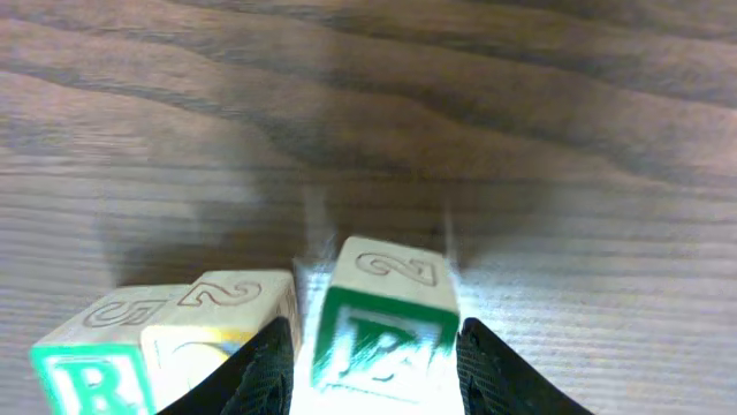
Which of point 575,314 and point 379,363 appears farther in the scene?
point 575,314

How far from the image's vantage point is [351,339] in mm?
86

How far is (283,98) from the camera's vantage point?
99 mm

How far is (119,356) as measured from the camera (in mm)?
91

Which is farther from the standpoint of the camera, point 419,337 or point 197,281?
point 197,281

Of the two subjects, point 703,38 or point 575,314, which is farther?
point 575,314

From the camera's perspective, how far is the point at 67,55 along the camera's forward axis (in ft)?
0.33

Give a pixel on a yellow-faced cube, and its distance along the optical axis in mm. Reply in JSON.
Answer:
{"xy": [220, 329], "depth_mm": 88}

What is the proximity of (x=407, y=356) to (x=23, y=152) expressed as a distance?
125 millimetres

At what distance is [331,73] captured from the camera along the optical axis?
97mm

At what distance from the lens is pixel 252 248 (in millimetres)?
113

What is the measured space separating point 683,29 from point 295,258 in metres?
0.12

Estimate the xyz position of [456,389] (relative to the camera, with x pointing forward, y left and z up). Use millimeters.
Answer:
(124, -28, -60)

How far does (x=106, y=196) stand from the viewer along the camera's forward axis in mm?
112

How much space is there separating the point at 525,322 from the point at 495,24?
84 mm

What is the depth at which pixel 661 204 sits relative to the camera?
0.327 feet

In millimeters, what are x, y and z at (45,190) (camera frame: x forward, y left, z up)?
(113, 99, 5)

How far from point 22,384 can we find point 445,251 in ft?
0.53
